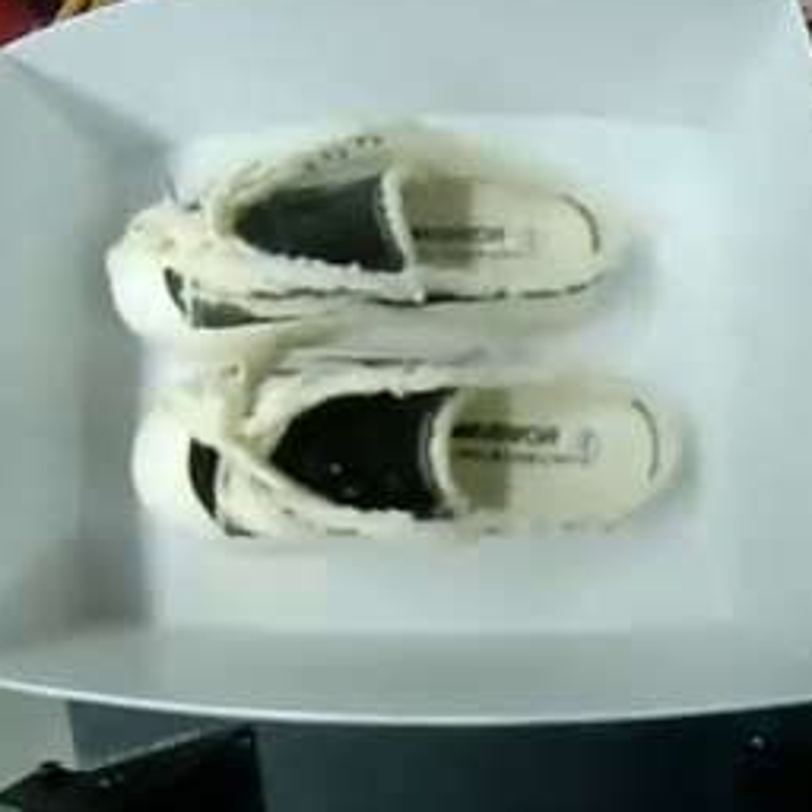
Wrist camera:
- What gripper opening do I need for the shoe at (306,448), in mm?
- 73 millimetres.
- I'd like the distance from the camera to the shoe at (306,448). [mm]
- 286 millimetres.
